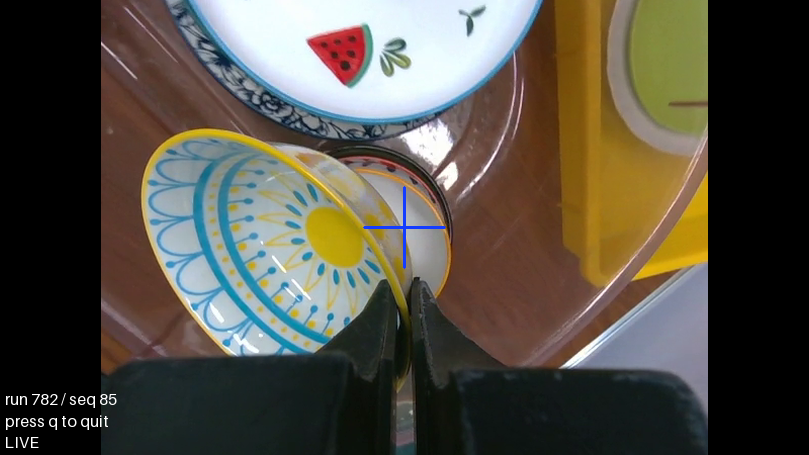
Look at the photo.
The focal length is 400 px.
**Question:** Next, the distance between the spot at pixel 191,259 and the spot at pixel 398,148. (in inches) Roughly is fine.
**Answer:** Roughly 7 inches.

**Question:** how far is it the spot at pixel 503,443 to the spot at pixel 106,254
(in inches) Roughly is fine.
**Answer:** Roughly 14 inches.

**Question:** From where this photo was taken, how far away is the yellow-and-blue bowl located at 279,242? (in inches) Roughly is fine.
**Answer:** Roughly 7 inches.

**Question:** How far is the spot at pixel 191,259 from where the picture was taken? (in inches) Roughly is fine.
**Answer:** Roughly 7 inches.

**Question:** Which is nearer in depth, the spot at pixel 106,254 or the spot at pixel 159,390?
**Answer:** The spot at pixel 159,390.

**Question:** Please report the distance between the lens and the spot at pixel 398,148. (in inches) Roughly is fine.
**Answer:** Roughly 13 inches.

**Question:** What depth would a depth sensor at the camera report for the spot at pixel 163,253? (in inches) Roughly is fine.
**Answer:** Roughly 7 inches.

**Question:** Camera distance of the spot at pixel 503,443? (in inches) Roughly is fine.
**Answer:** Roughly 1 inch.

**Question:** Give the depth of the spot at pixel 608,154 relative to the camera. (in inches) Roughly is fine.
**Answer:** Roughly 14 inches.

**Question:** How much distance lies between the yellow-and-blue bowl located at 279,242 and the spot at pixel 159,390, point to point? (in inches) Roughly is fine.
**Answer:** Roughly 6 inches.

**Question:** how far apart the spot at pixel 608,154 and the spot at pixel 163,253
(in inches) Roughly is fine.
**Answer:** Roughly 13 inches.

